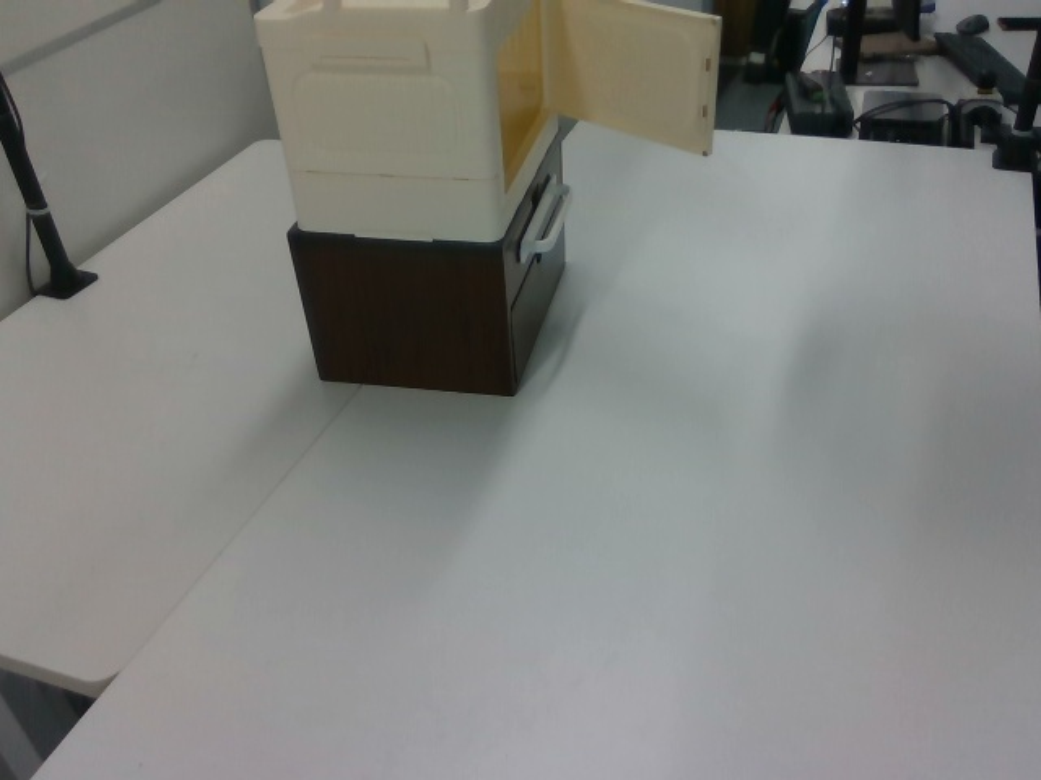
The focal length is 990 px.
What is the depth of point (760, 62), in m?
1.093
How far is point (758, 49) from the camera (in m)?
1.080
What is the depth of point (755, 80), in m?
1.107
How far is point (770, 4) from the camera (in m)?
1.047
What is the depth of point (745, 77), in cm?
111.4
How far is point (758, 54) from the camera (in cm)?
108.9
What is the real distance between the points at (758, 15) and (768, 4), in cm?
1.5
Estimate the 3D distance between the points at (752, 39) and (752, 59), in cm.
3.1
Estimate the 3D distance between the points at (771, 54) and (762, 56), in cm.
10.3
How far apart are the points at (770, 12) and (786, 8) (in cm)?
4.2
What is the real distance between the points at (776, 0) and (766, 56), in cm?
6.5
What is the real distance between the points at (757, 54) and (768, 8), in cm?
5.3
